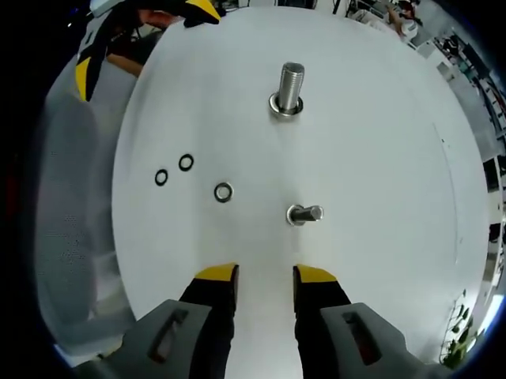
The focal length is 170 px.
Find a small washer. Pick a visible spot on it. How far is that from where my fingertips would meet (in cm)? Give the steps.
Where the fingertips would meet: pixel (263, 269), depth ≈ 12.5 cm
Small washer: pixel (224, 191), depth ≈ 15.6 cm
Ahead = object depth - fingertip depth = 15.6 - 12.5 = 3.1 cm
Right of the fingertips ≈ -3.6 cm
Down from the fingertips ≈ -6.3 cm
Total distance = √(ahead² + right² + down²) = √(3.1² + (-3.6)² + (-6.3)²) = 7.9 cm
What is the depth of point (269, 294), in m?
0.139
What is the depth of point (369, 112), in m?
0.172
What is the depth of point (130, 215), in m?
0.153
